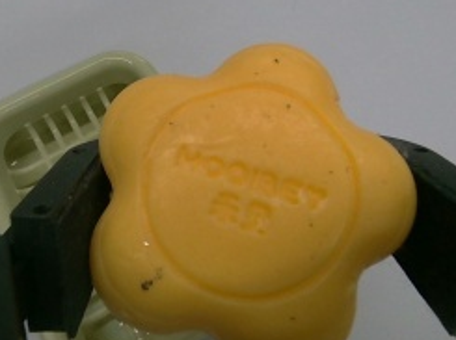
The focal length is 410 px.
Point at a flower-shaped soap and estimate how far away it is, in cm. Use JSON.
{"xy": [263, 201], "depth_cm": 6.1}
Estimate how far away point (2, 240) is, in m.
0.066
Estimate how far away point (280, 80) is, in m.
0.068
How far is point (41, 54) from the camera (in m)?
0.215
